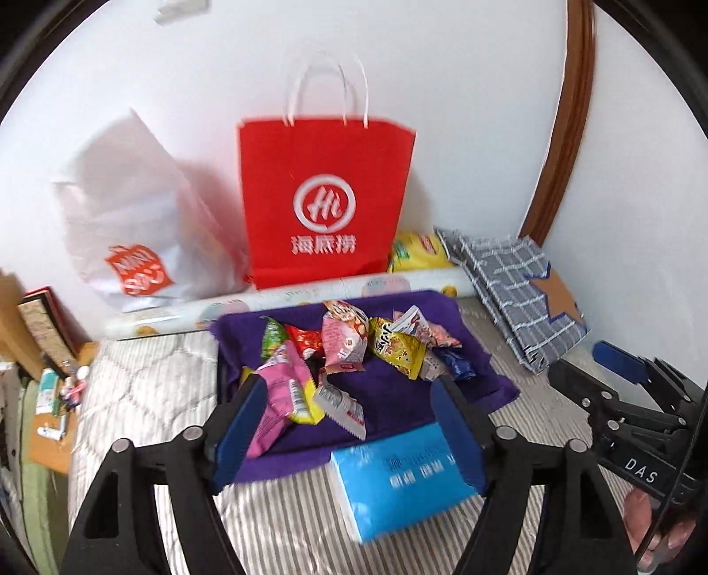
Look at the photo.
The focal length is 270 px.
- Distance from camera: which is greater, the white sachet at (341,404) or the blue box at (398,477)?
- The white sachet
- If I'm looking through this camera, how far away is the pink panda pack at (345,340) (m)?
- 0.292 meters
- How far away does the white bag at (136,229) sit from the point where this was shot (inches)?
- 9.7 inches
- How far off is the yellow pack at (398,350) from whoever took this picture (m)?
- 0.315 meters
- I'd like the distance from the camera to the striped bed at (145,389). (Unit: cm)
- 27.7 centimeters
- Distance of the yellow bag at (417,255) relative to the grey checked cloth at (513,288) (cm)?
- 20.0 centimeters
